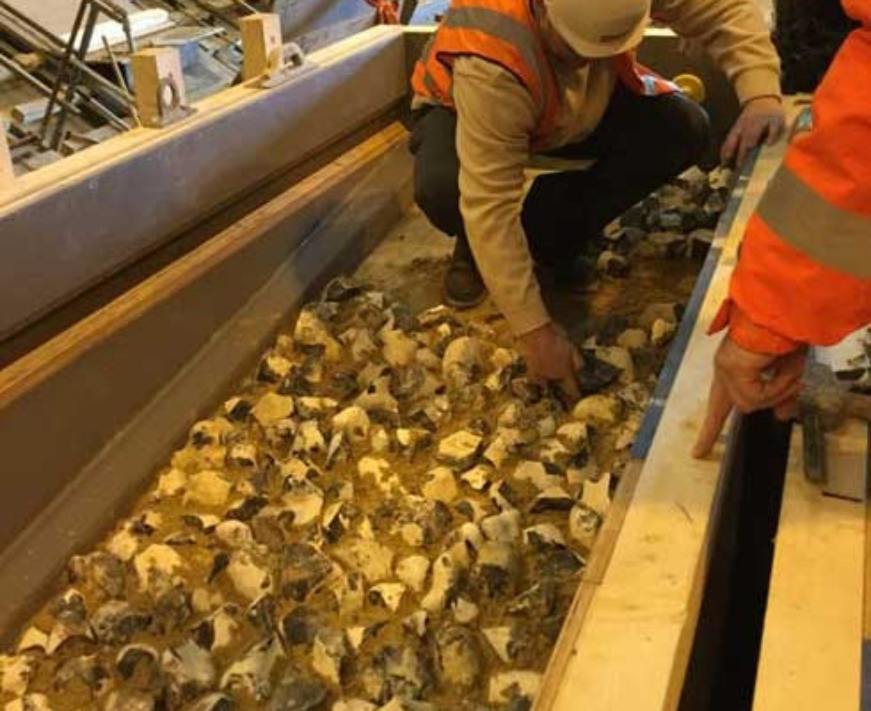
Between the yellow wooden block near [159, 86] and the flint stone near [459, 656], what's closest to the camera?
the flint stone
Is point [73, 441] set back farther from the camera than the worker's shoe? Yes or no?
no
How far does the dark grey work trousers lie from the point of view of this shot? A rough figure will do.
11 feet
